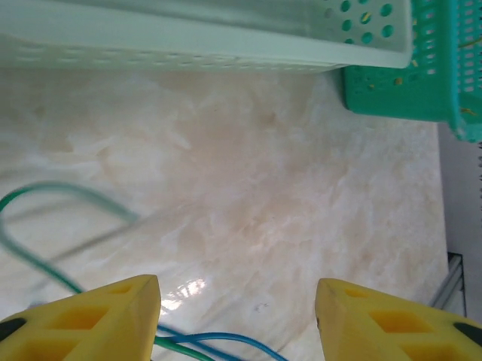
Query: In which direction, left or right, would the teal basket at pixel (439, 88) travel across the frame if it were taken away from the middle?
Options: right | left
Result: right
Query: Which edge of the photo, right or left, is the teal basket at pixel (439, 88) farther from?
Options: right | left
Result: left
